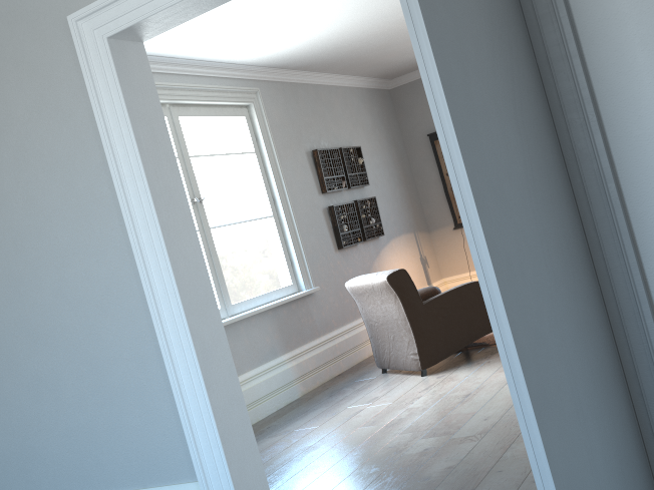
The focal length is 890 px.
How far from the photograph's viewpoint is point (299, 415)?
20.4 ft

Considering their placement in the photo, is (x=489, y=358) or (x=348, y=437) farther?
(x=489, y=358)

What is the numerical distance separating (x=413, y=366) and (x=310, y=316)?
1349 millimetres

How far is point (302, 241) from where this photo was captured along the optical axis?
25.1 feet

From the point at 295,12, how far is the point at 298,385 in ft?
9.33

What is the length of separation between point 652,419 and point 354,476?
1.90 metres

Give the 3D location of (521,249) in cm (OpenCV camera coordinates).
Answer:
(47, 1, 220)

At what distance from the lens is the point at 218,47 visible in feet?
21.8

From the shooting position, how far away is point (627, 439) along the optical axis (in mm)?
2534

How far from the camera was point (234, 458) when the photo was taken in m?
3.35

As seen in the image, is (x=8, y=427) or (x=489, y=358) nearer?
(x=8, y=427)

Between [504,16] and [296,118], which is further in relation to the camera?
[296,118]

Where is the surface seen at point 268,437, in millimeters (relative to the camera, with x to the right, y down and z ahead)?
(-380, 1248, 5724)

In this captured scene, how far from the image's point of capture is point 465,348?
7.20 m

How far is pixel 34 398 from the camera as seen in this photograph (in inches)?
146

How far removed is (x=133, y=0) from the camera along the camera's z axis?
3.21 meters

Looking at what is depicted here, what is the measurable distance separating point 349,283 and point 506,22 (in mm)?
4581

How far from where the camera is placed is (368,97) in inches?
389

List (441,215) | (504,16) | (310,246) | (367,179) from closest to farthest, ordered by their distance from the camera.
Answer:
(504,16) → (310,246) → (367,179) → (441,215)

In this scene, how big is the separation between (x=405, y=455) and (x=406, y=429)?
1.82ft

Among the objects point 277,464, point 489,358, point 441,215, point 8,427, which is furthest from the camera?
point 441,215

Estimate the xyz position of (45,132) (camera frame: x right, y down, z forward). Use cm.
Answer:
(-113, -45, 350)

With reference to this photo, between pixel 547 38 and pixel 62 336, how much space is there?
86.8 inches
